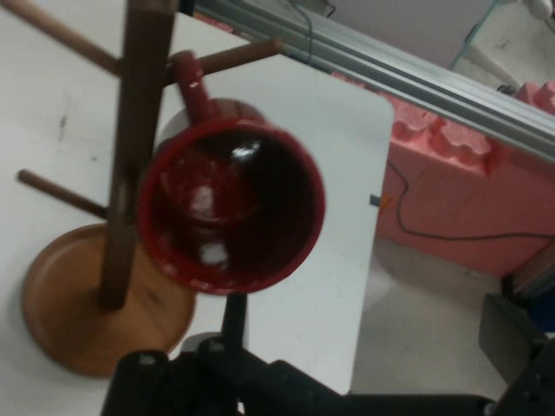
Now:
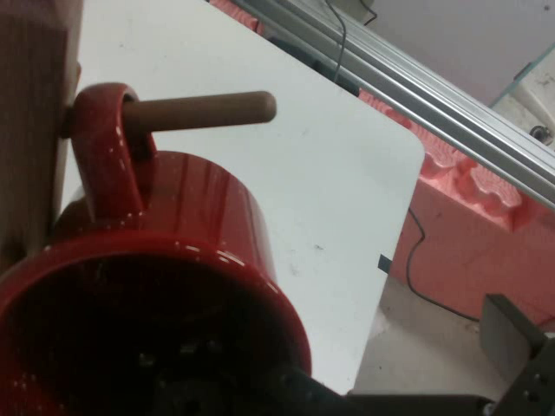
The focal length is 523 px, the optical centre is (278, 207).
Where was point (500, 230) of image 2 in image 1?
[477, 176]
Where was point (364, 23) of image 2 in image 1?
[326, 16]
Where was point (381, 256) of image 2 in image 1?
[371, 195]
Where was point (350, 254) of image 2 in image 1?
[346, 197]
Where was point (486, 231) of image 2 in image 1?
[465, 180]
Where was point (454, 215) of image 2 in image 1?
[434, 171]
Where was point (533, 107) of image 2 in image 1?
[494, 68]
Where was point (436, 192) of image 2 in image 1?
[415, 153]
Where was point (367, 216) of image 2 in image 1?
[354, 167]
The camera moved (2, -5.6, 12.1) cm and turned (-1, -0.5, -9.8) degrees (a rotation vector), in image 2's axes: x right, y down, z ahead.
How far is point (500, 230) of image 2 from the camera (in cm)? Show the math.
Same point in image 1: (477, 176)
Lens distortion: small
Corrected for the turn = (477, 176) rotated by (1, 0.5, 9.8) degrees = (486, 202)
Parallax in y = 202 - 230 = -28 px
Pixels from centre = 202 - 207 = -5 px
Depth = (focal length * move down - pixels from centre * move ahead) / parallax = (523 * (-5.6) - (-5) * 12.1) / (-28) = (-2928.8 - (-60.5)) / (-28) = -2868.3 / (-28) = 102.4 cm
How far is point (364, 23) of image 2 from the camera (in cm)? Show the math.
Same point in image 1: (326, 16)
Lens distortion: small
Corrected for the turn = (326, 16) rotated by (1, 0.5, 9.8) degrees = (364, 17)
Parallax in y = 17 - 23 = -6 px, too small to triangulate
Depth ~ 96.6 cm
